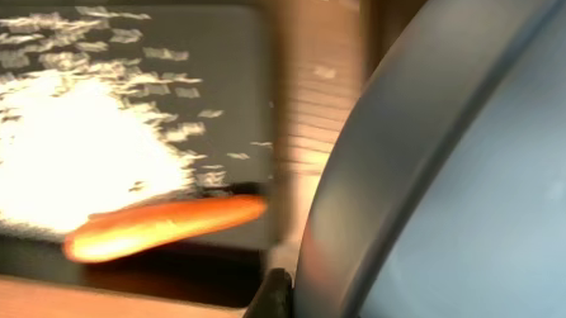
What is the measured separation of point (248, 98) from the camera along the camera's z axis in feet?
0.830

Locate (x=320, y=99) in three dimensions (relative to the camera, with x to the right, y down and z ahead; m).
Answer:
(0.022, -0.036, 0.244)

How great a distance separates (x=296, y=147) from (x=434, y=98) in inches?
7.72

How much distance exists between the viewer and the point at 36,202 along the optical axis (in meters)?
0.314

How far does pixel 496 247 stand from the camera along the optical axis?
0.127m

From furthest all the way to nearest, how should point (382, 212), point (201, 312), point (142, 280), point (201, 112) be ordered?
point (201, 312)
point (142, 280)
point (201, 112)
point (382, 212)

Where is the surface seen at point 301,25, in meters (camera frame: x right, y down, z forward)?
(0.011, -0.076, 0.233)

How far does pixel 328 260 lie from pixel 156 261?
0.838 ft

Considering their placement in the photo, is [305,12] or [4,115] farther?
[4,115]

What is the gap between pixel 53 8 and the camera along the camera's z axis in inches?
10.46

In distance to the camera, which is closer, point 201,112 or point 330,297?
point 330,297

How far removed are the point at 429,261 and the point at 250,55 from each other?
0.167m

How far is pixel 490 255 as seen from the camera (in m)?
0.128

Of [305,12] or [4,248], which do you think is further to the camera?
[4,248]

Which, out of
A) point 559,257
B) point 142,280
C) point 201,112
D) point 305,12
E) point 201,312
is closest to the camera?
point 559,257

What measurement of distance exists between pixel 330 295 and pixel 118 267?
0.872ft

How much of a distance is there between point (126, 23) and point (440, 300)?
0.234m

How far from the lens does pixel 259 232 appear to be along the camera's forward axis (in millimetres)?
279

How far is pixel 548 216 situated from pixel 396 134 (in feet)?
0.317

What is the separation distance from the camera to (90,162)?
0.293 metres

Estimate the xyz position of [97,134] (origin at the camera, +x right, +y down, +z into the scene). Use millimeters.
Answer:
(-126, -17, 285)

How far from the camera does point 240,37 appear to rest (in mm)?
243

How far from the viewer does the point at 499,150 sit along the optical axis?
0.361 feet
